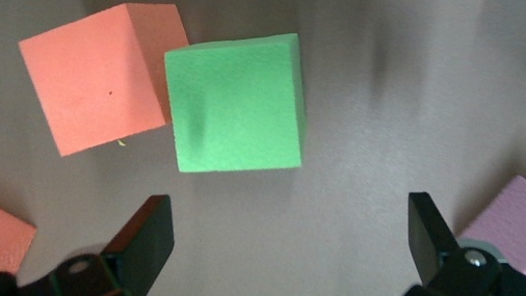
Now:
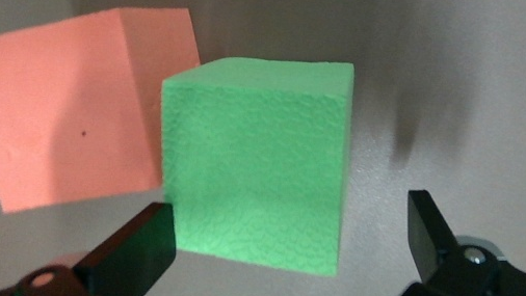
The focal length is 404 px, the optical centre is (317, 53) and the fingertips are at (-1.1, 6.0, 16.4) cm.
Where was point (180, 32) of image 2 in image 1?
[171, 20]
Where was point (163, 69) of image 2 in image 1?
[161, 45]
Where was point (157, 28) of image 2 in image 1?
[154, 17]
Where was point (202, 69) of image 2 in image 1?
[190, 46]
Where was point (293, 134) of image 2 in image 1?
[258, 74]
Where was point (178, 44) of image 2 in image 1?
[170, 28]
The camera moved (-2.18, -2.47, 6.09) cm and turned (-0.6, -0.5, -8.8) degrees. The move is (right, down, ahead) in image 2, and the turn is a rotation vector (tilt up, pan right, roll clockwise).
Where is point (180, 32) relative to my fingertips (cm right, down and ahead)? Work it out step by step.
Match in image 1: (171, 20)
Lens distortion: small
With the camera's turn undone = (171, 20) rotated by (0.6, 0.5, 8.8) degrees = (182, -6)
Parallax in y = -6 - 32 = -38 px
Pixels from centre = -6 - 53 = -59 px
Depth = (focal length · move down - pixels from centre · move ahead) / parallax = (404 · (-2.47) - (-59) · 6.09) / (-38) = (-997.88 - (-359.31)) / (-38) = -638.57 / (-38) = 16.8 cm
Right of the camera = (x - centre x) · depth / focal length = (180 - 317) · 16.8 / 404 = -5.7 cm
Down from the camera = (y - centre y) · depth / focal length = (32 - 53) · 16.8 / 404 = -0.9 cm
From the fingertips = (right, down, depth) - fingertips = (-5.7, -0.9, 16.8) - (-1.1, 6.0, 16.4) = (-4.6, -6.9, 0.4) cm
If I closed now, would that point be between the fingertips? no
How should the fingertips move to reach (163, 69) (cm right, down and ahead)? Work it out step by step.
Match in image 1: (161, 45)
Lens distortion: small
With the camera's turn undone = (161, 45) rotated by (0.6, 0.5, 8.8) degrees = (168, 17)
Parallax in y = 17 - 69 = -52 px
Pixels from centre = 17 - 53 = -36 px
Depth = (focal length · move down - pixels from centre · move ahead) / parallax = (404 · (-2.47) - (-36) · 6.09) / (-52) = (-997.88 - (-219.24)) / (-52) = -778.64 / (-52) = 15.0 cm
Right of the camera = (x - centre x) · depth / focal length = (163 - 317) · 15.0 / 404 = -5.7 cm
Down from the camera = (y - centre y) · depth / focal length = (69 - 53) · 15.0 / 404 = 0.6 cm
From the fingertips = (right, down, depth) - fingertips = (-5.7, 0.6, 15.0) - (-1.1, 6.0, 16.4) = (-4.6, -5.4, -1.4) cm
If I closed now, would that point be between the fingertips? no
